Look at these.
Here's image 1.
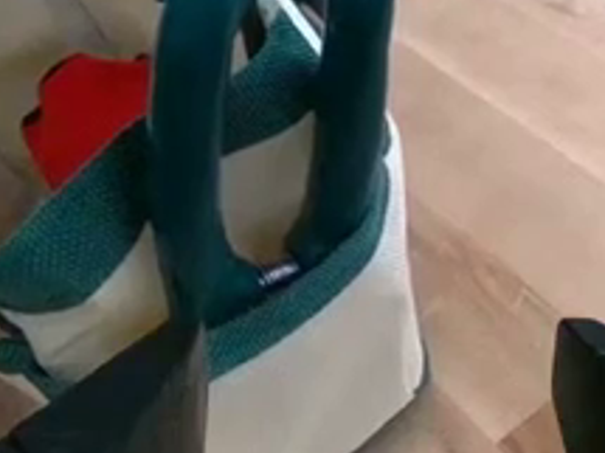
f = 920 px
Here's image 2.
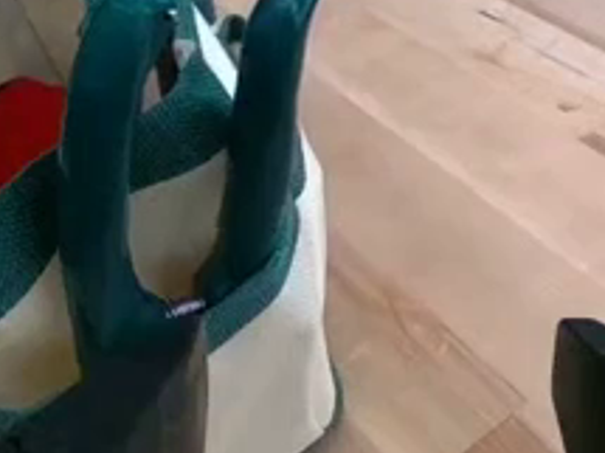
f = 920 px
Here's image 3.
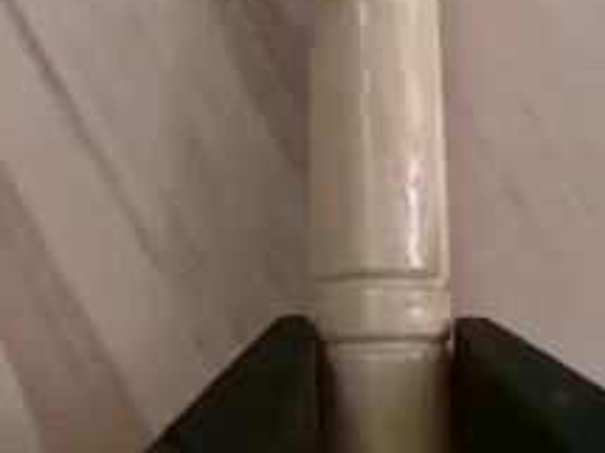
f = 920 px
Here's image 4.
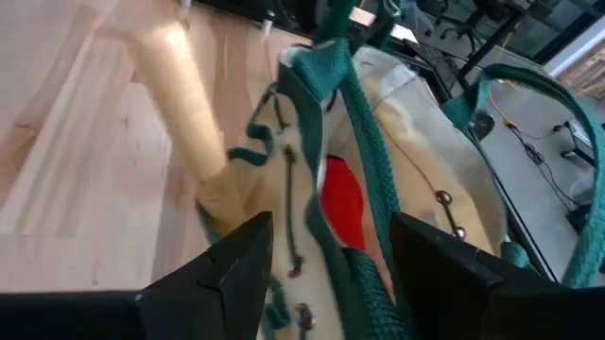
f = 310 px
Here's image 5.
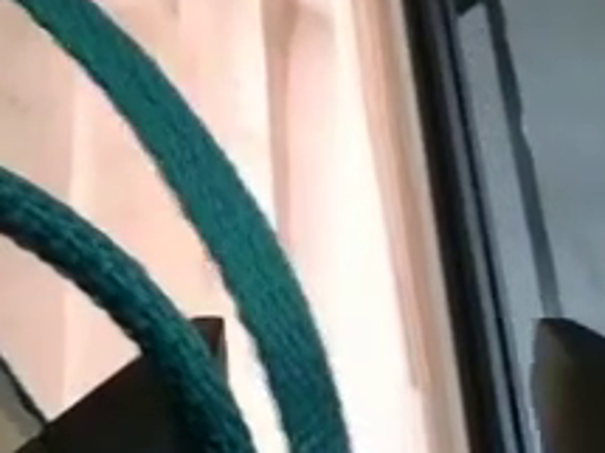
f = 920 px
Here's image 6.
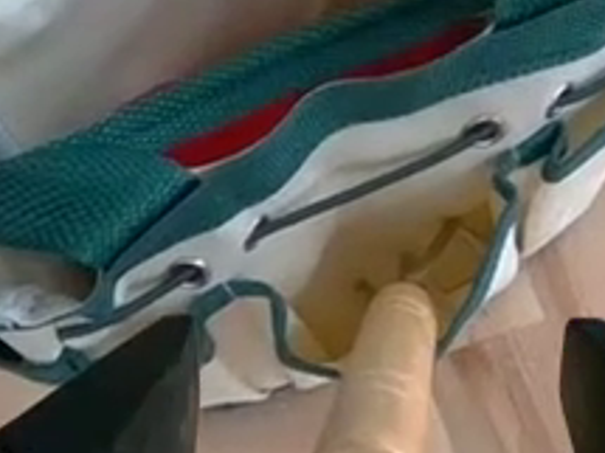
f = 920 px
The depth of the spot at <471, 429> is 290 mm.
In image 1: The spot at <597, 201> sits 305 mm from the camera.
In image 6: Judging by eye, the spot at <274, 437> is 298 mm from the camera.
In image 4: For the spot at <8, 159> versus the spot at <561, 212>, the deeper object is the spot at <561, 212>.
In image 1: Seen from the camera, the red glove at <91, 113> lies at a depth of 308 mm.
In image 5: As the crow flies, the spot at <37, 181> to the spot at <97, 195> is 22 mm.
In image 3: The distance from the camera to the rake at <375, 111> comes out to 105 mm.
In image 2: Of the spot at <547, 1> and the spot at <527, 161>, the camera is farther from the spot at <547, 1>.
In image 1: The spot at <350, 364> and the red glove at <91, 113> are 133 mm apart.
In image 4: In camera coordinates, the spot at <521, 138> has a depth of 2793 mm.
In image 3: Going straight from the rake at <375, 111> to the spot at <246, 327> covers 32 mm.
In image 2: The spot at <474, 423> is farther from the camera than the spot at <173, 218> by 95 mm.
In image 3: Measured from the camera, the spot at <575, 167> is 118 mm away.
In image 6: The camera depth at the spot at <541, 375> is 292 mm.
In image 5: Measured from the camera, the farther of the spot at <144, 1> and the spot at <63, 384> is the spot at <144, 1>.
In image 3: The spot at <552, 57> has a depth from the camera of 120 mm.
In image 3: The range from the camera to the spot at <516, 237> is 117 mm.
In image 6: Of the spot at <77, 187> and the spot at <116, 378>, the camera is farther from the spot at <77, 187>.
